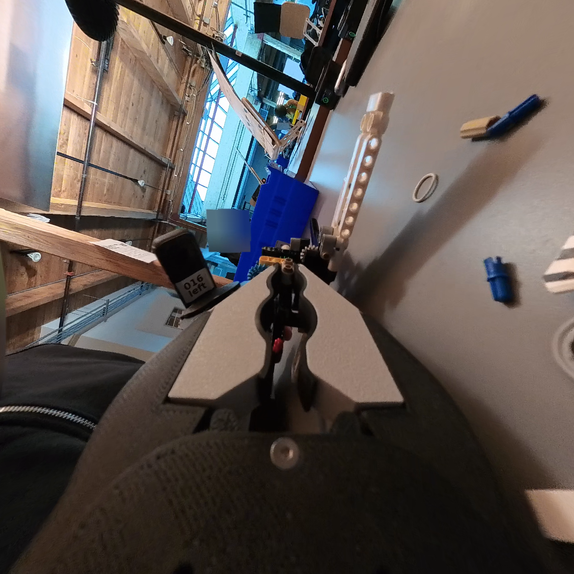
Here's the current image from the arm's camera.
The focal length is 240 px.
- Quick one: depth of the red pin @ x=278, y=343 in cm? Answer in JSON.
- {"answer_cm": 16.8}
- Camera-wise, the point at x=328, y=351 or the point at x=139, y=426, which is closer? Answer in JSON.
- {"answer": "point at x=139, y=426"}
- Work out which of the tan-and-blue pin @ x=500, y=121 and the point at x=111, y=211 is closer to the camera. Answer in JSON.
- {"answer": "tan-and-blue pin @ x=500, y=121"}
